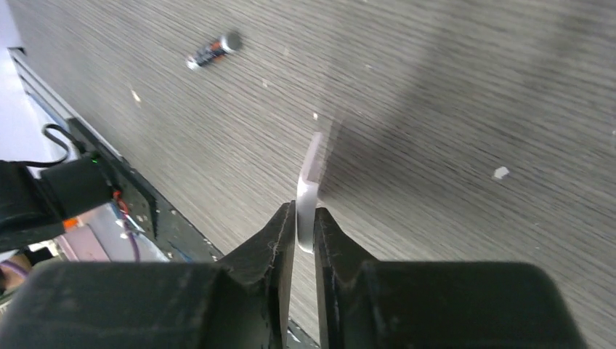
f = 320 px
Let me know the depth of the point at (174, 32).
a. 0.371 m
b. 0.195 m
b. 0.195 m
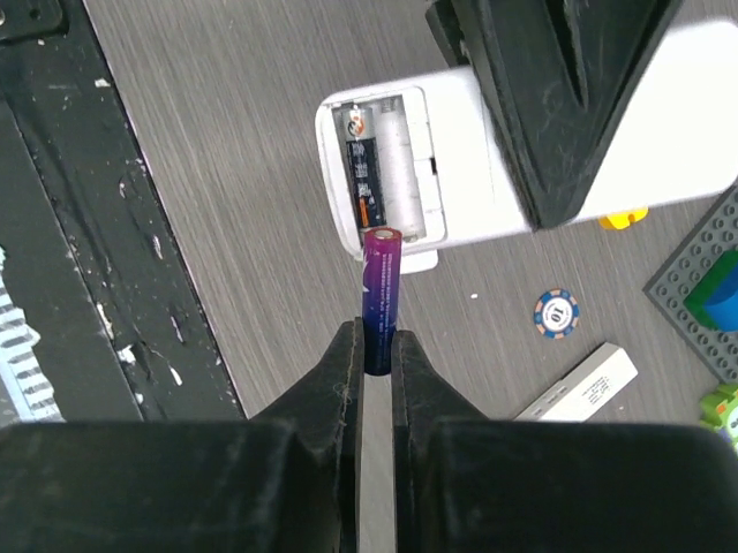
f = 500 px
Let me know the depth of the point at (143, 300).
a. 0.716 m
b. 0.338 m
b. 0.338 m
